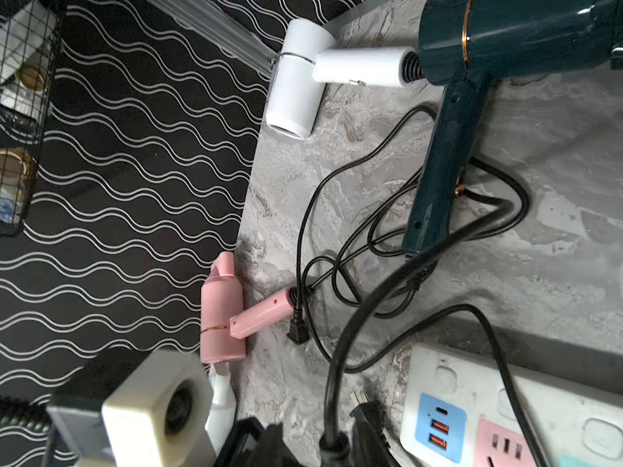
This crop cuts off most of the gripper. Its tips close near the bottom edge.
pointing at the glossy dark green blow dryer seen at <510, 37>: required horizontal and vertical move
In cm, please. 12.5 cm to the right and 12.5 cm up
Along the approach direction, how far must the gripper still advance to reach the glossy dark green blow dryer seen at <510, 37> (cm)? approximately 19.1 cm
